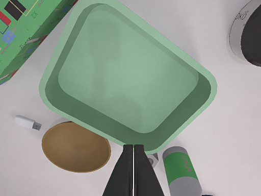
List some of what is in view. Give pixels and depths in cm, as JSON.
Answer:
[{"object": "plug", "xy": [27, 122], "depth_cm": 28.5}, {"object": "bowl", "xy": [75, 148], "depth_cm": 31.8}, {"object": "bottle", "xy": [180, 173], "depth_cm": 26.9}, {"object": "tray", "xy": [124, 78], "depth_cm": 25.1}]

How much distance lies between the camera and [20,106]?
27.9cm

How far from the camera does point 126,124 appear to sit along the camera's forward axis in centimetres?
29.2

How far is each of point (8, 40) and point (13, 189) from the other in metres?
0.38

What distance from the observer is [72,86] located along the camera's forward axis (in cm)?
25.8

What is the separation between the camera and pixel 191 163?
0.963 feet

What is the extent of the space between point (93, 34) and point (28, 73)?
12.0 cm

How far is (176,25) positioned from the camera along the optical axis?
219 millimetres

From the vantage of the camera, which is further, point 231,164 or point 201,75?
point 231,164

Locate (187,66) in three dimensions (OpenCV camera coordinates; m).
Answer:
(0.084, -0.046, 0.242)

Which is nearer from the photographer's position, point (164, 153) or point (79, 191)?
point (164, 153)

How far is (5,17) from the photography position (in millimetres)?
168

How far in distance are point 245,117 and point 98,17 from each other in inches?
11.38

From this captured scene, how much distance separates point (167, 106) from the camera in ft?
0.90

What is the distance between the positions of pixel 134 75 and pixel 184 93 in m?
0.09

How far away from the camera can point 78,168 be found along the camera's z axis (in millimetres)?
312

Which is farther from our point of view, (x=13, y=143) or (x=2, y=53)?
(x=13, y=143)

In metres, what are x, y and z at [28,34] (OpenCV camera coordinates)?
(-0.109, -0.068, 0.175)
